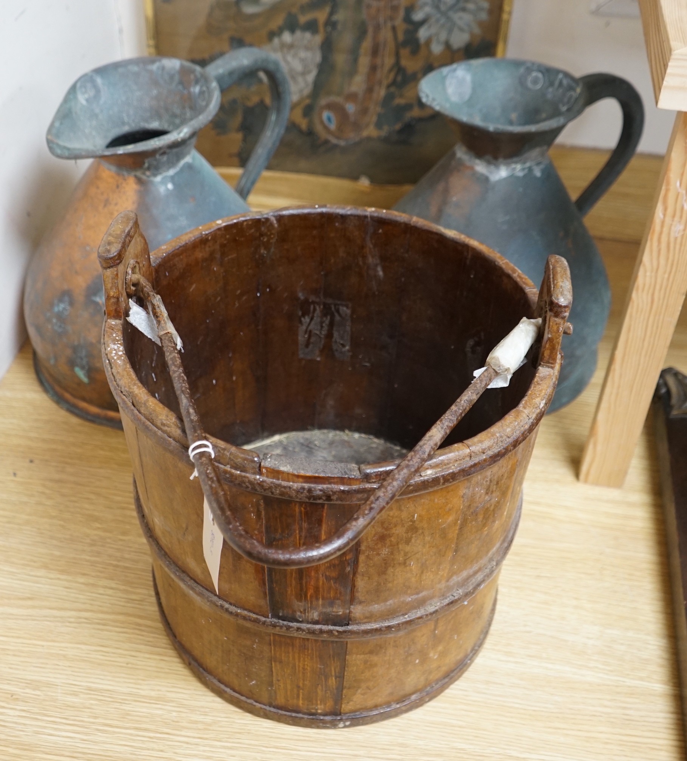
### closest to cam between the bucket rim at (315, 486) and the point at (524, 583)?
I'd say the bucket rim at (315, 486).

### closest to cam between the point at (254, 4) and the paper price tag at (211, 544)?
I'd say the paper price tag at (211, 544).

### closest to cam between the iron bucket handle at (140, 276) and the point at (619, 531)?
I'd say the iron bucket handle at (140, 276).

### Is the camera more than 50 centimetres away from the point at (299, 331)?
yes

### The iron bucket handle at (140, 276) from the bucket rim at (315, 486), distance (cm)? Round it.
23 centimetres or so.

